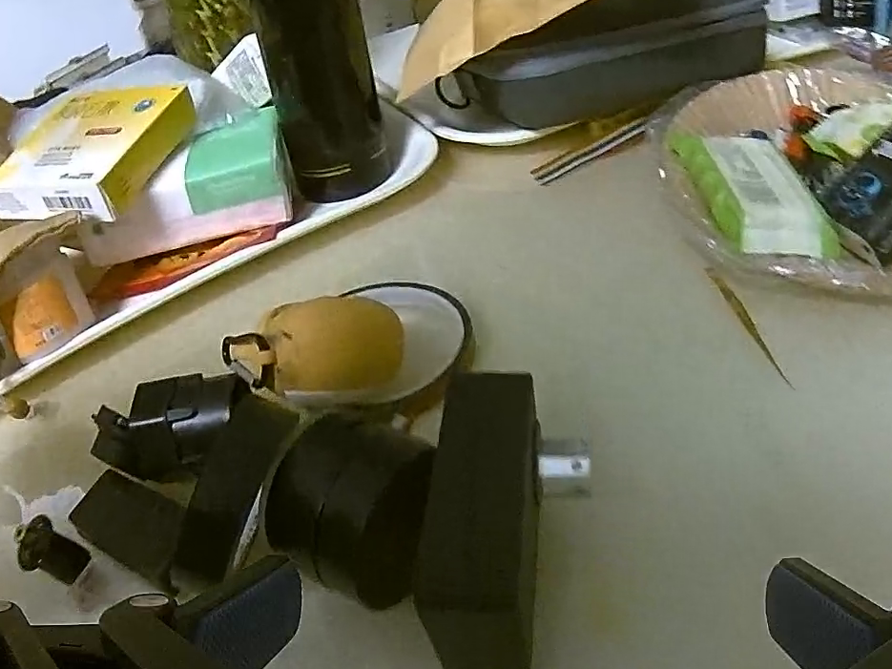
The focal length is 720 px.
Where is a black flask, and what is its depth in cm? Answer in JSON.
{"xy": [313, 6], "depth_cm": 34.5}
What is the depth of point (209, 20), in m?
0.43
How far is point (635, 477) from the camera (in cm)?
26.7
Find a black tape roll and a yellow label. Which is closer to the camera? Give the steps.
Black tape roll: at (356, 502), depth ≈ 20.3 cm
Yellow label: at (112, 145), depth ≈ 33.4 cm
Comparison: 20.3 < 33.4
Closer to the camera: black tape roll
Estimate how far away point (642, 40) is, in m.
0.40
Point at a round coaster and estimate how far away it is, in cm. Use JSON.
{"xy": [431, 339], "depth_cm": 32.1}
